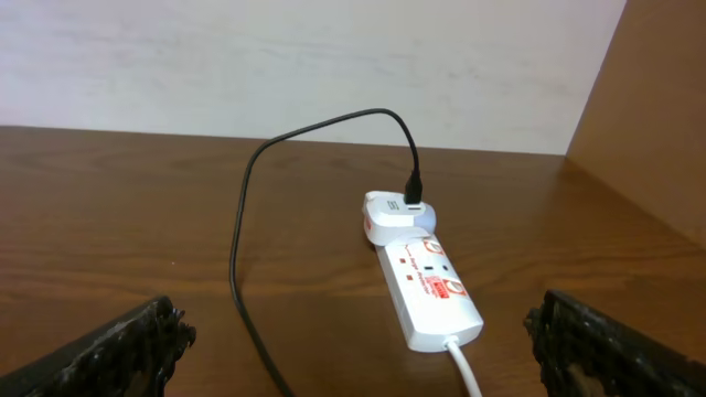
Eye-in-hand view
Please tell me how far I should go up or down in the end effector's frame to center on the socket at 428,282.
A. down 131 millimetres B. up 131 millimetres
A
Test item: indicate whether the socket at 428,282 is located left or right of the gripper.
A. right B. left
A
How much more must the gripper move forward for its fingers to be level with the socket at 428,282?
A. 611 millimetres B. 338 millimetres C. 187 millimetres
C
